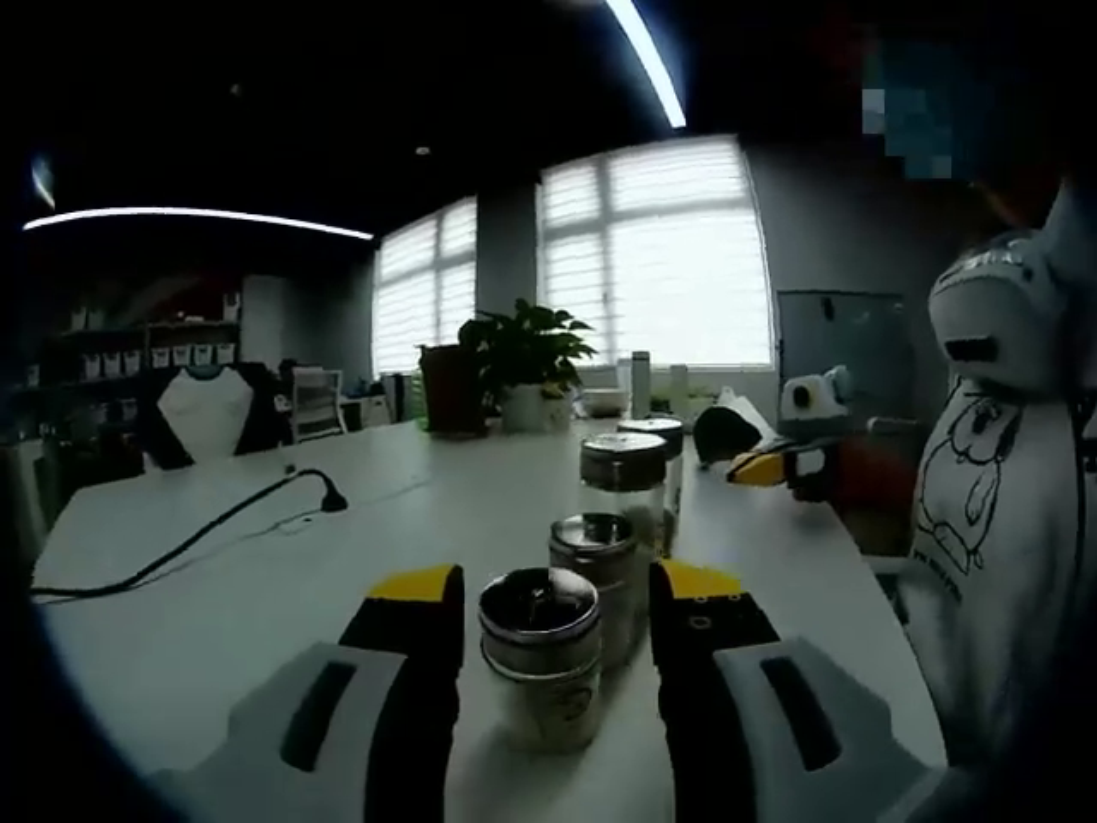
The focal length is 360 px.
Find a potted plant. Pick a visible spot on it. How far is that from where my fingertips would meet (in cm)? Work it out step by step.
Where the fingertips would meet: pixel (553, 547), depth ≈ 12.4 cm
Potted plant: pixel (523, 352), depth ≈ 98.3 cm
Forward = object depth - fingertip depth = 98.3 - 12.4 = 85.9 cm
Right of the fingertips ≈ -10.0 cm
Down from the fingertips ≈ -20.4 cm
Total distance = √(forward² + right² + down²) = √(85.9² + (-10.0)² + (-20.4)²) = 88.9 cm
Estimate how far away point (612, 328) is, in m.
2.59
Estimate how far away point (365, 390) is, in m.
3.27
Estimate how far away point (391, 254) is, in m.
3.69
